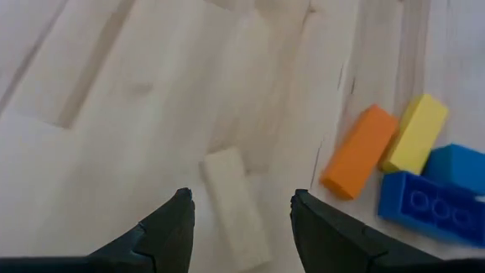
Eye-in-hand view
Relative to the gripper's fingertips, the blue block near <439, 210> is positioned 5.4 inches right, 1.7 inches down and 2.4 inches forward.
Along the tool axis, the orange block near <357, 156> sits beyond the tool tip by 3.2 inches.
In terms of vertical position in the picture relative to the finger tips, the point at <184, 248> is further down.
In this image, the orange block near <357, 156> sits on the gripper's right.
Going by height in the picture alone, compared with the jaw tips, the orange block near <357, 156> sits higher.
